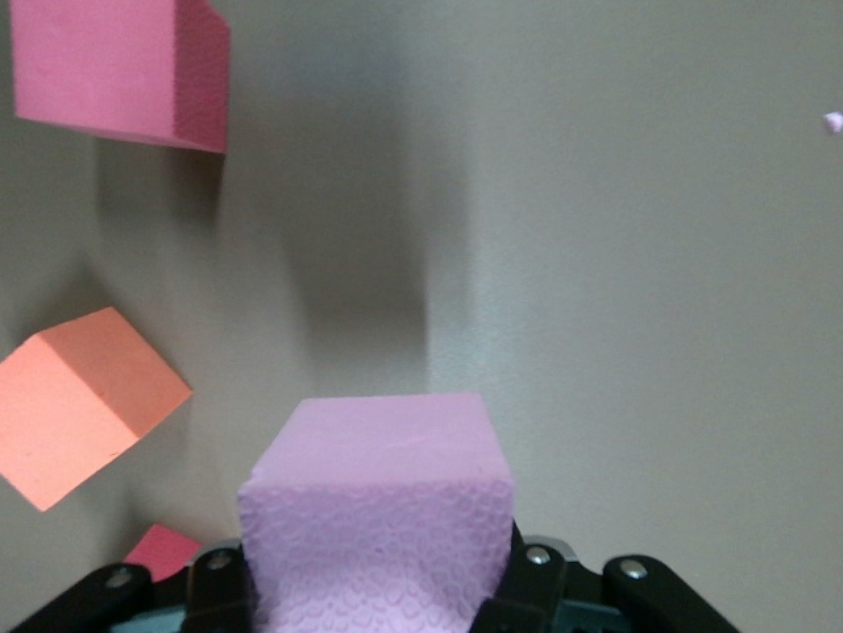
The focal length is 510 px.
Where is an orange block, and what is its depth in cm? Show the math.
Location: (86, 388)
Opposite edges: (24, 344), (116, 456)
Size in the image = sqrt((116 - 24)**2 + (456 - 344)**2) = 145 px
Physical size ~ 6.0 cm
Depth = focal length * physical size / size in the image = 510 * 6.0 / 145 = 21.1 cm
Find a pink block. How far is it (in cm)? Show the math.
Location: (376, 507)
Opposite edges: (240, 513), (511, 513)
Size in the image = 511 - 240 = 271 px
Physical size ~ 6.0 cm
Depth = focal length * physical size / size in the image = 510 * 6.0 / 271 = 11.3 cm
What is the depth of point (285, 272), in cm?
26.6
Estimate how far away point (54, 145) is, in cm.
24.8
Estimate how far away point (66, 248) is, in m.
0.259
